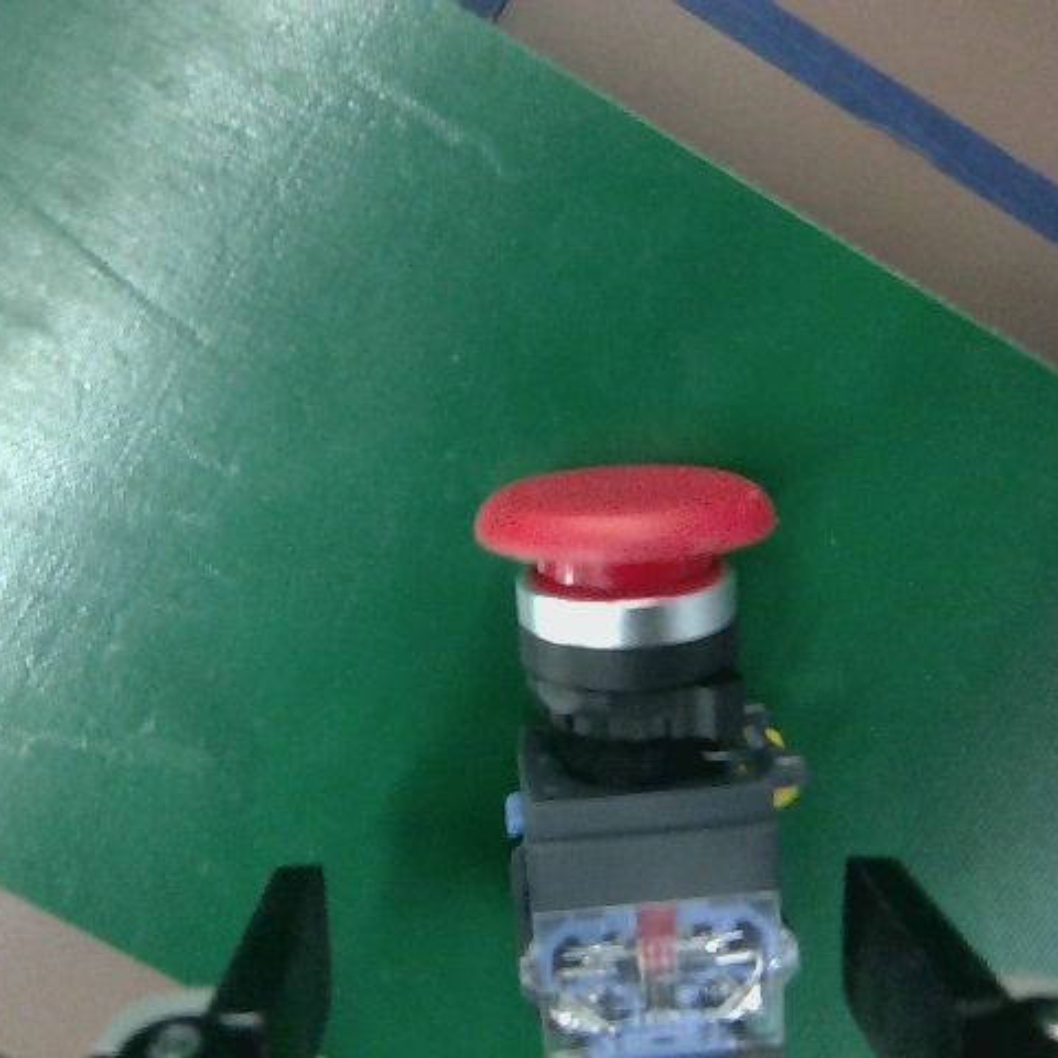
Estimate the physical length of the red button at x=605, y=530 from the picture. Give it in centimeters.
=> about 4.1 centimeters
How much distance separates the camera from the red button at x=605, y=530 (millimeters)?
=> about 134 millimeters
